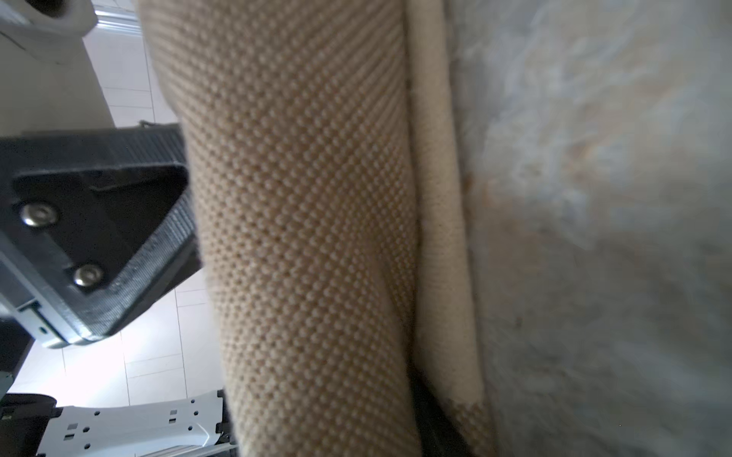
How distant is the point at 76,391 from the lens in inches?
24.66

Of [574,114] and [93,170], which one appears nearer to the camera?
[574,114]

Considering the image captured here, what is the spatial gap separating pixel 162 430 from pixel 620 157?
535 mm

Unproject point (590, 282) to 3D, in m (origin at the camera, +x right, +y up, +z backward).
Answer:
(0.040, -0.007, -0.044)

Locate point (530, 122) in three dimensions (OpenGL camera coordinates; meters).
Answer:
(0.033, 0.021, -0.048)

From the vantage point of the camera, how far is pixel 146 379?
2.237 ft

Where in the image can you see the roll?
(301, 238)

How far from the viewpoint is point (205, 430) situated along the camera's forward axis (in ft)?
1.296

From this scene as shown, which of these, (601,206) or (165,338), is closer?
(601,206)

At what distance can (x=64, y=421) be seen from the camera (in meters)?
0.329

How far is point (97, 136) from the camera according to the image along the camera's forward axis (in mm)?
80

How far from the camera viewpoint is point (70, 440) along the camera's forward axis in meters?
0.321

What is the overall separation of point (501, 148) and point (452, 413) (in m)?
0.060

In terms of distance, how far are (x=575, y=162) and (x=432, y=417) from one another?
6.1 cm

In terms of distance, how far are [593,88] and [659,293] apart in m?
0.030

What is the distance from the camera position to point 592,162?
1.62 inches

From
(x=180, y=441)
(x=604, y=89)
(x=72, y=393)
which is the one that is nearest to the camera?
(x=604, y=89)

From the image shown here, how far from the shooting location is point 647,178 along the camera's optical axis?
0.036m
